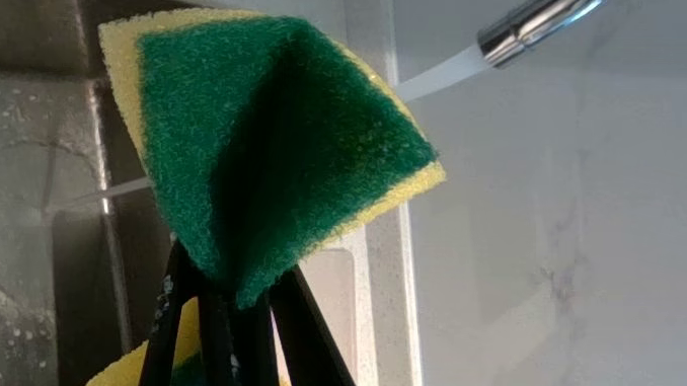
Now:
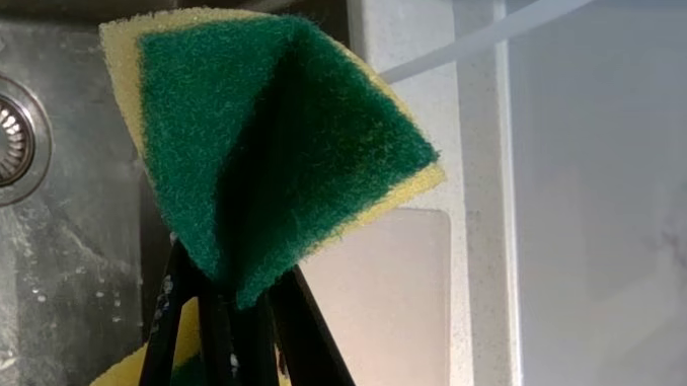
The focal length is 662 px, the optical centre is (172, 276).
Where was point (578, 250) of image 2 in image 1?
[468, 285]
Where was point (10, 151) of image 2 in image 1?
out of view
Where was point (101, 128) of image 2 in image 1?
[11, 173]
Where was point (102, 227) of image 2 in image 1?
[15, 274]
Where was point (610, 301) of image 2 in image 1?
[498, 331]
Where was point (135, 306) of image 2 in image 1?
[50, 353]
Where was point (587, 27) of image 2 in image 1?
[466, 80]
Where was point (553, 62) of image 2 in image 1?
[439, 110]
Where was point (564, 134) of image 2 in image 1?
[452, 177]
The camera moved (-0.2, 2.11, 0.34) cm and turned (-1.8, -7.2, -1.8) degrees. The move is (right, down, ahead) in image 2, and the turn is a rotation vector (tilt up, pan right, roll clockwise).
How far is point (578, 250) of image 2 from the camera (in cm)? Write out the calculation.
Match in image 1: (468, 285)
Lens distortion: small
With the camera's turn undone = (468, 285) rotated by (1.8, 7.2, 1.8) degrees = (574, 275)
Shift in y = 275 - 250 = 25 px
Pixels from centre = 275 - 276 = -1 px
Depth = (focal length * move down - pixels from centre * move ahead) / shift = (662 * 2.11 - (-1) * 0.34) / 25 = (1396.82 - (-0.34)) / 25 = 1397.16 / 25 = 55.9 cm
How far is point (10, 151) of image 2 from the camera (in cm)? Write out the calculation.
Match in image 1: out of view, so can't triangulate
Estimated depth: about 57.7 cm
